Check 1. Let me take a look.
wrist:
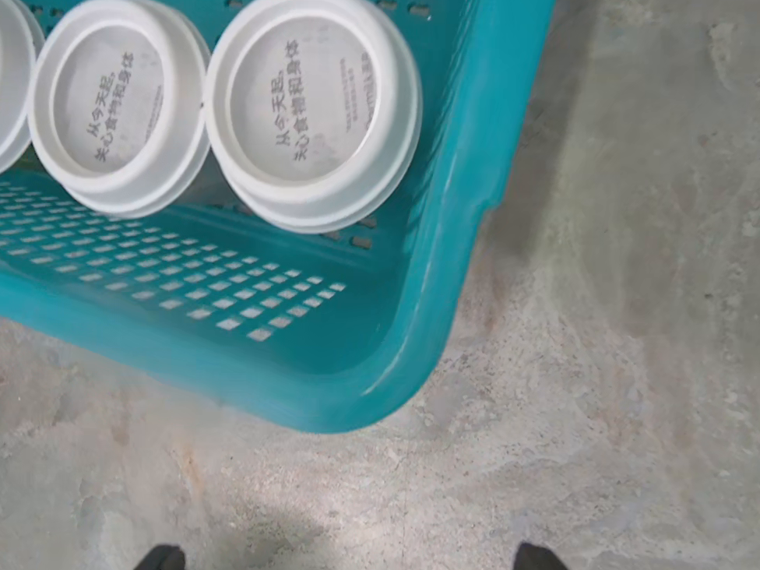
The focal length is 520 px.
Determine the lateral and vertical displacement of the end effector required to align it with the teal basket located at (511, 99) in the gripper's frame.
3.7 cm to the right, 6.6 cm up
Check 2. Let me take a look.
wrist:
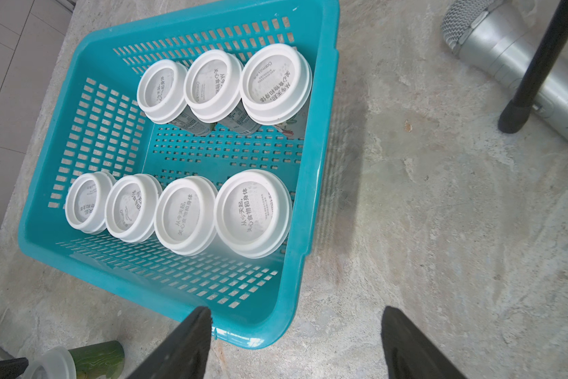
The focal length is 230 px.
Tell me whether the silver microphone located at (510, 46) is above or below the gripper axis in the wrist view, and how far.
9.8 cm up
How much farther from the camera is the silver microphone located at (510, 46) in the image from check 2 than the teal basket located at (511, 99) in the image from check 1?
6.8 cm
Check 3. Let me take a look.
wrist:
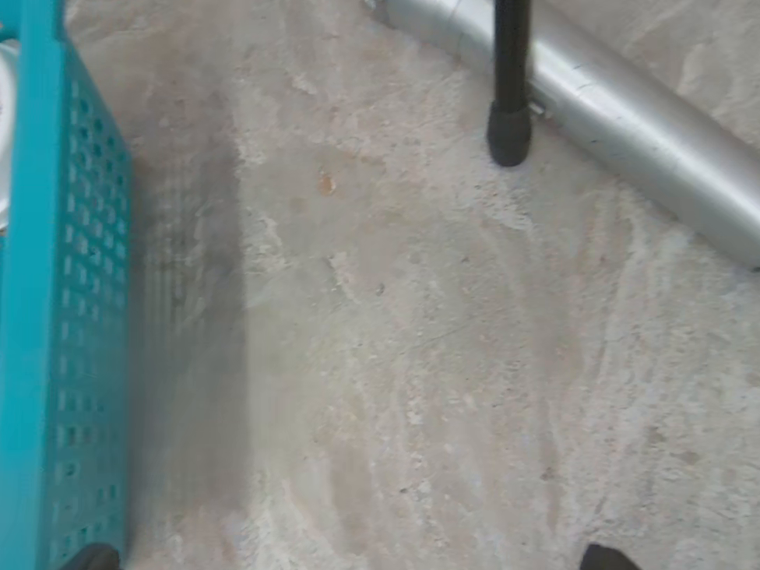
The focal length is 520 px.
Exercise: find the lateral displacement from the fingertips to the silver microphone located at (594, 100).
9.2 cm to the right
